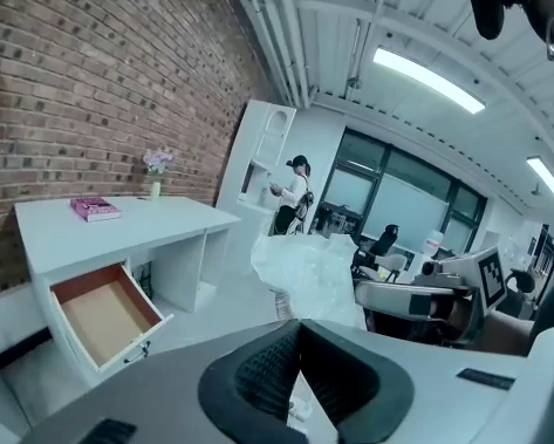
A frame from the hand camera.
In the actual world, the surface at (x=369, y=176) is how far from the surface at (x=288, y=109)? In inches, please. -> Measured point to point, the surface at (x=369, y=176) and the surface at (x=288, y=109) are 87.8 inches apart.
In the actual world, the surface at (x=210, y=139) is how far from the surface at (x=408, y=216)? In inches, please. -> Measured point to point, the surface at (x=210, y=139) and the surface at (x=408, y=216) are 148.3 inches apart.
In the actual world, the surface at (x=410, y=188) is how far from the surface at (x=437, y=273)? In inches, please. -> Measured point to point, the surface at (x=410, y=188) and the surface at (x=437, y=273) are 155.9 inches apart.
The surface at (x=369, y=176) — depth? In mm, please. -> Relative to the camera, the surface at (x=369, y=176) sits at a depth of 3232 millimeters.
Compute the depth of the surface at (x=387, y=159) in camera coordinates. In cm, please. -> From where the picture was taken, the surface at (x=387, y=159) is about 313.2 centimeters away.
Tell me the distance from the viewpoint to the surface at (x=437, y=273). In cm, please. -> The surface at (x=437, y=273) appears at a camera distance of 16.1 centimeters.
